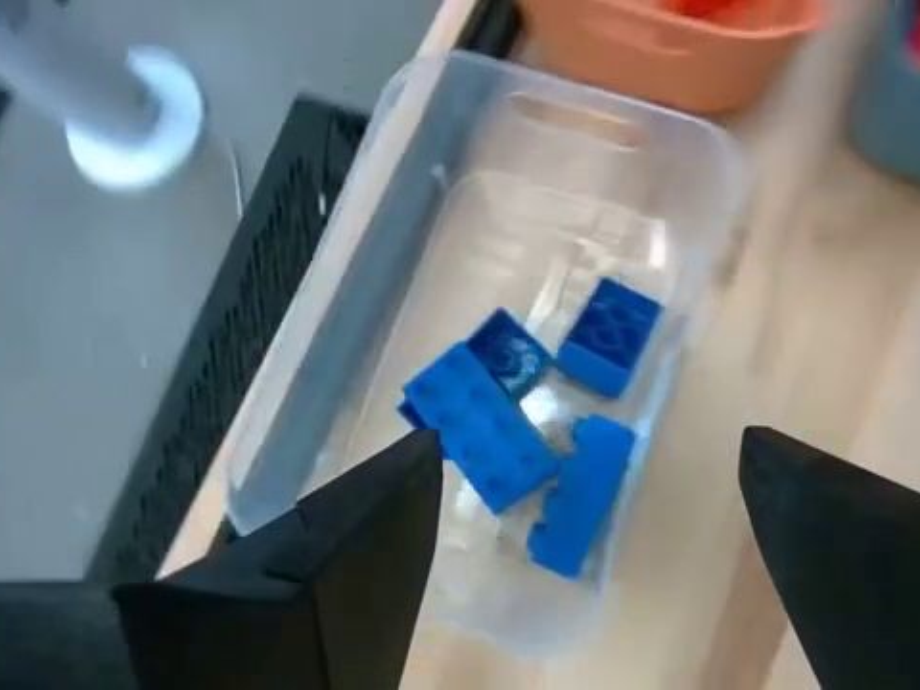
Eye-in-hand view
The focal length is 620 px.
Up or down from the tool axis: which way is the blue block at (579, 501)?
down
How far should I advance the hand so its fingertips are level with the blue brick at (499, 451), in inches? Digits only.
4.6
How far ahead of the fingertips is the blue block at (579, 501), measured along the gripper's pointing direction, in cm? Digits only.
11.2
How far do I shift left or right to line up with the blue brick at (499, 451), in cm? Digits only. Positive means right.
-2.4
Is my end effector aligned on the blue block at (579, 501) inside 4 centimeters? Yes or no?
no
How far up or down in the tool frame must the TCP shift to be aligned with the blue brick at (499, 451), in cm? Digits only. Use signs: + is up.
-6.3
